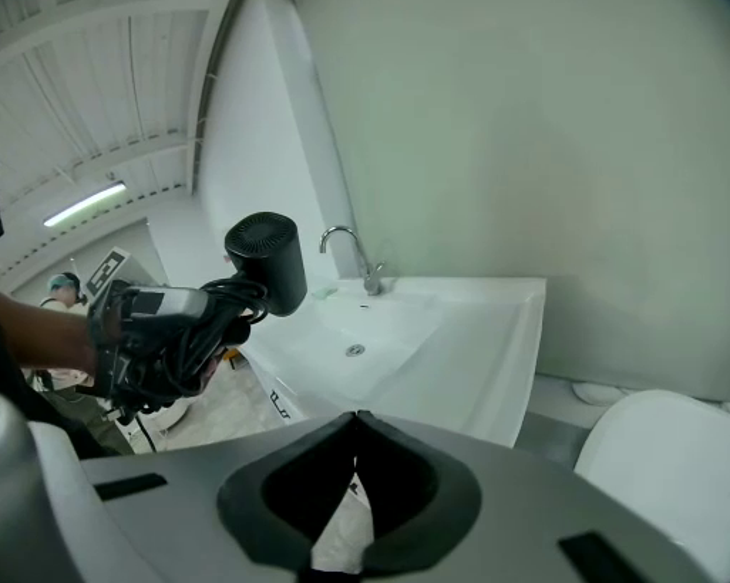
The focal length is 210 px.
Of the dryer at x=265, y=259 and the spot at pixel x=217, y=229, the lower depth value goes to the dryer at x=265, y=259.
